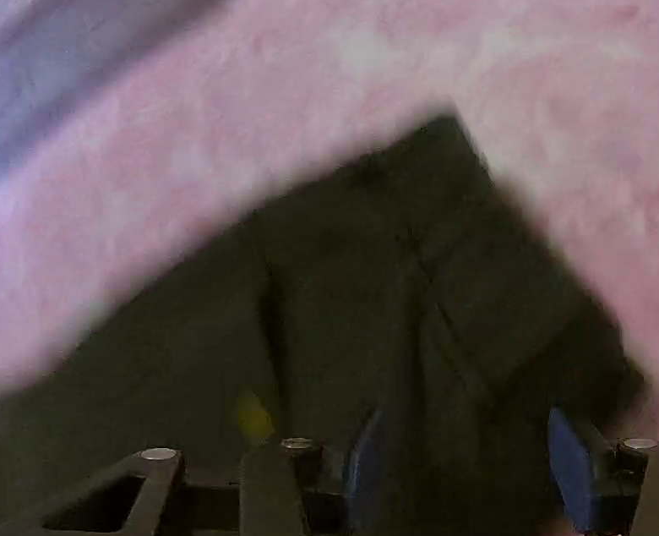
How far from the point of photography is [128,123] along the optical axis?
0.568 metres

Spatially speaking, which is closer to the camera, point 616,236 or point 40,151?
point 616,236

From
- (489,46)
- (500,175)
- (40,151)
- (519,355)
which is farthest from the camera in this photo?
(40,151)

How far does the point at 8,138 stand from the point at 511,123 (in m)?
0.607

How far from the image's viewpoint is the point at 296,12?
1.731ft

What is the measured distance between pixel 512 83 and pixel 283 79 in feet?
0.637

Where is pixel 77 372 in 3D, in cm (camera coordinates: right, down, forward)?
(-12.8, 5.2, 30.1)

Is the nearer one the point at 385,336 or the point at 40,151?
the point at 385,336

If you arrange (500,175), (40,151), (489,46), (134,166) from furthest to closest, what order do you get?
(40,151)
(134,166)
(489,46)
(500,175)

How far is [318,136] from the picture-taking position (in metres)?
0.395

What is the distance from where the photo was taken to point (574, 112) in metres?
0.291

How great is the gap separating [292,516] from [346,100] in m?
0.355

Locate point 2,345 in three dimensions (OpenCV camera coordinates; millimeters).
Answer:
(-266, 62, 464)

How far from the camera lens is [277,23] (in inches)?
20.96

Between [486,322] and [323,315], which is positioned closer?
[486,322]

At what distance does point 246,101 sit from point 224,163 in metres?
0.066

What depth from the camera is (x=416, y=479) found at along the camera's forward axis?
0.564 feet

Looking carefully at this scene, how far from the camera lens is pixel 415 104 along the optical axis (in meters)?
0.362

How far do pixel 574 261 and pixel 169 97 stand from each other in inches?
16.74

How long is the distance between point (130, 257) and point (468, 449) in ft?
1.049

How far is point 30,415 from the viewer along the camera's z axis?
306mm

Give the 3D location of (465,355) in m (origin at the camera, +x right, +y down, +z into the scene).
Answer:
(0.040, 0.026, 0.184)

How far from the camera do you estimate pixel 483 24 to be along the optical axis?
1.241ft
